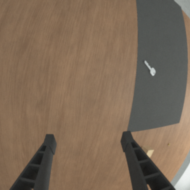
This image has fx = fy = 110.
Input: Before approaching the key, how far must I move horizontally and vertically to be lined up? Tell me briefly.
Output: Correction is 17.7 centimeters right and 2.4 centimeters up.
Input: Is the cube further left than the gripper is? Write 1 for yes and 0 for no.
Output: 0
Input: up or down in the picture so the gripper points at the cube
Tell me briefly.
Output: Go down to aim at the cube.
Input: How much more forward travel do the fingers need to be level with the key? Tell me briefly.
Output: 19.0 centimeters ahead.
